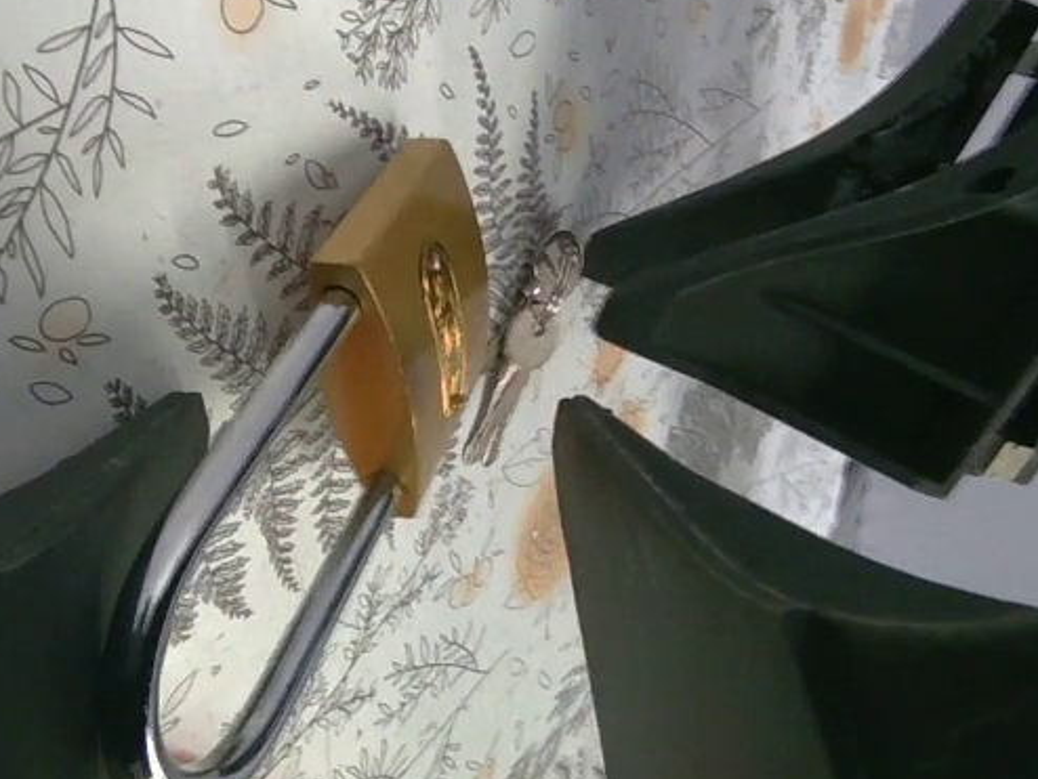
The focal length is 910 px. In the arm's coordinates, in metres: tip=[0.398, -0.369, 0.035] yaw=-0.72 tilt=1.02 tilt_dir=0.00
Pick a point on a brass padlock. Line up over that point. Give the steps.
Brass padlock: pixel (414, 307)
Where the gripper would land: (348, 401)
Offset right in the image: about 0.012 m
Offset up in the image: about 0.015 m
Image right, in the arm's axes = (cos(yaw), sin(yaw)) = (cos(-0.72), sin(-0.72)) = (0.752, -0.659)
Image up, in the arm's axes = (-sin(yaw), cos(yaw)) = (0.659, 0.752)
Move = offset right * image right + offset up * image up = 0.012 * (0.752, -0.659) + 0.015 * (0.659, 0.752) = (0.019, 0.003) m
Target = tip + move = (0.398, -0.369) + (0.019, 0.003) = (0.417, -0.366) m
Length of the move = sqrt(0.019^2 + 0.003^2) = 0.019 m
Lined up to begin with (within 0.02 m)? 0.019 < 0.02, so yes
